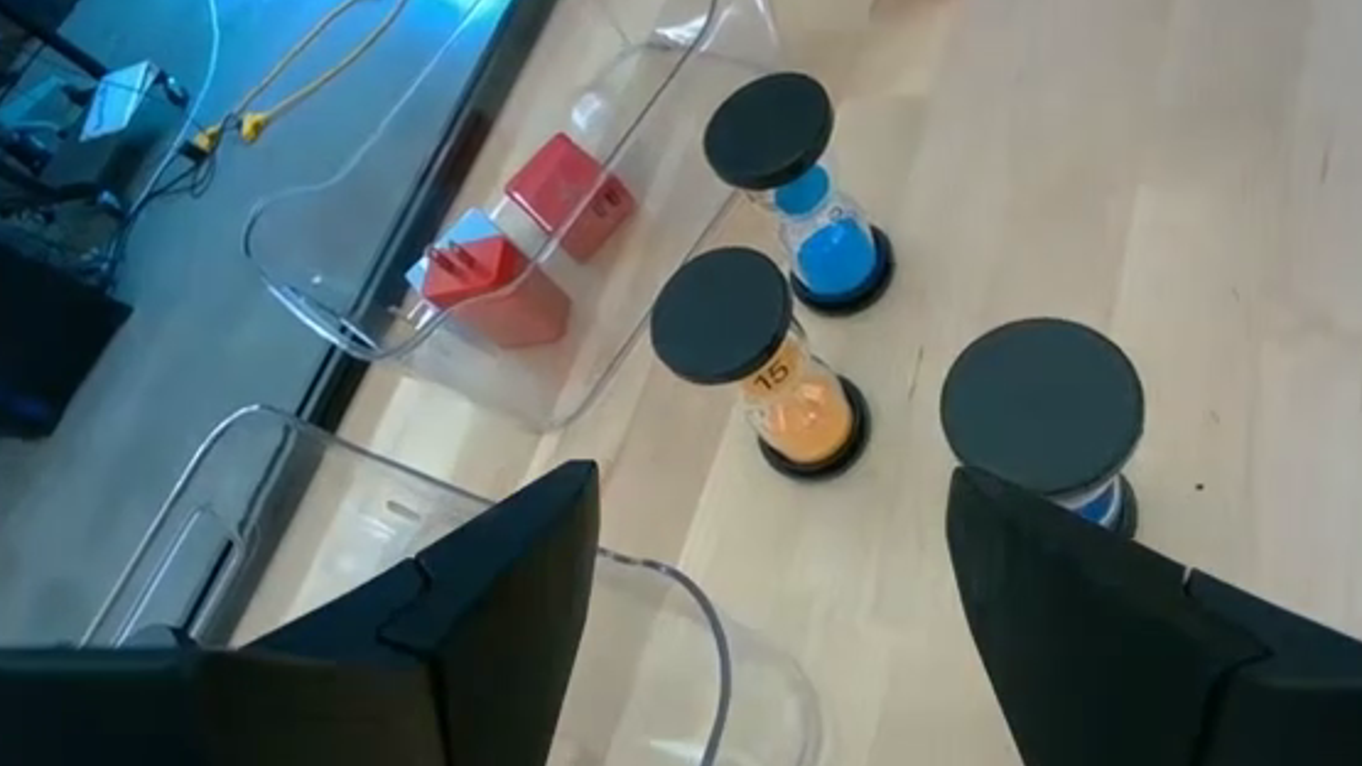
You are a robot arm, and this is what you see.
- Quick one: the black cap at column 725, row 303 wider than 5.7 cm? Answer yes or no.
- no
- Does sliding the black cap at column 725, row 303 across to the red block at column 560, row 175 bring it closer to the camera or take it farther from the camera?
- farther
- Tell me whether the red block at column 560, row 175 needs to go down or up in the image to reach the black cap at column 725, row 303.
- down
